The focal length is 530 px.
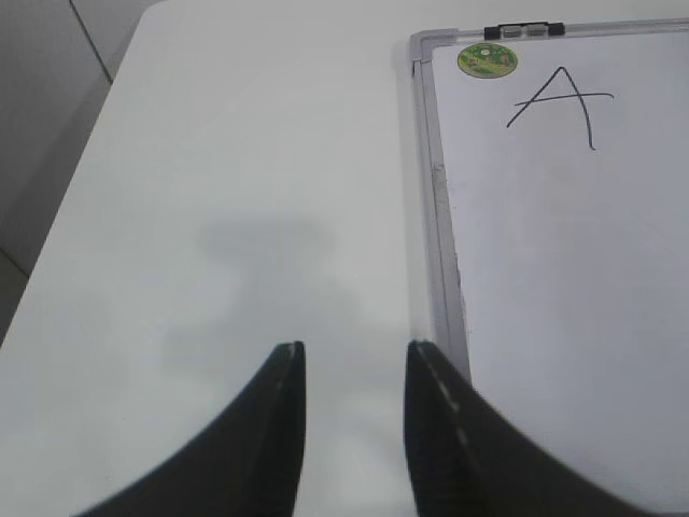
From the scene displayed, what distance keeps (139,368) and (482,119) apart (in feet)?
1.218

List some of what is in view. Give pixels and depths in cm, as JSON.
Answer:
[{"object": "bare white table", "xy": [238, 162], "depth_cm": 50.4}]

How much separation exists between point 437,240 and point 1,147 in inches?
21.09

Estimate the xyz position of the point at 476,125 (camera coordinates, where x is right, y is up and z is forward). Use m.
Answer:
(0.125, 0.110, 0.505)

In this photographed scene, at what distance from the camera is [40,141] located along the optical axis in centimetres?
66.6

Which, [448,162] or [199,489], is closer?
[199,489]

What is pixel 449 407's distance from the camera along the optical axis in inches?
3.45

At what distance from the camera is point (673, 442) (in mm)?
324

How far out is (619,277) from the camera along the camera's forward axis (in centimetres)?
39.5

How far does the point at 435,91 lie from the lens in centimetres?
54.0

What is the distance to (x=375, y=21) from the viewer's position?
2.071ft

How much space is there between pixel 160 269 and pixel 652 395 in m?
0.368

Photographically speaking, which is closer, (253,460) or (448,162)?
(253,460)

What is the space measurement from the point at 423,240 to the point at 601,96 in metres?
0.245

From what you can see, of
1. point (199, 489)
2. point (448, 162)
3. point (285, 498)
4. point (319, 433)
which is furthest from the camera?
point (448, 162)

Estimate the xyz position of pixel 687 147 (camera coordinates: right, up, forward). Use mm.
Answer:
(300, 82, 468)

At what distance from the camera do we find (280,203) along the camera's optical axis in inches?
18.49

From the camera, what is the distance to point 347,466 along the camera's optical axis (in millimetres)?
332
